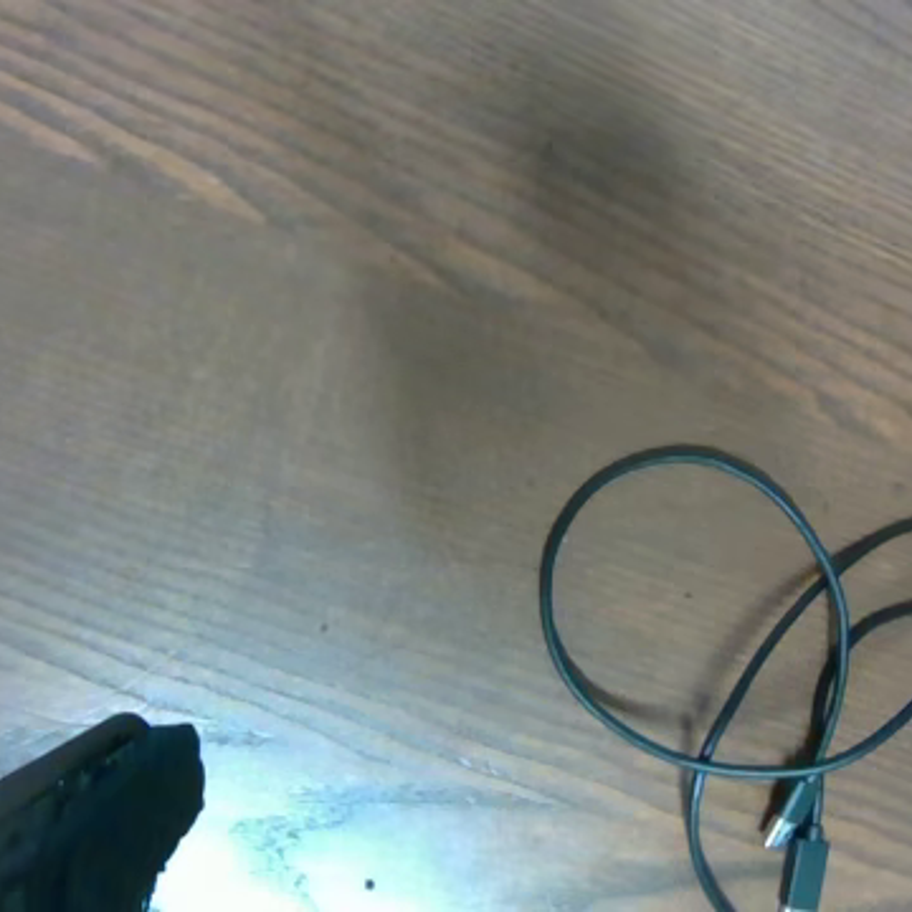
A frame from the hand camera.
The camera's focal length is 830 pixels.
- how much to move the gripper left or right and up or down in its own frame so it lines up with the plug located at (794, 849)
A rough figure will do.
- right 96 mm; down 216 mm
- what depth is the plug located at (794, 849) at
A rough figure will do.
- 331 mm
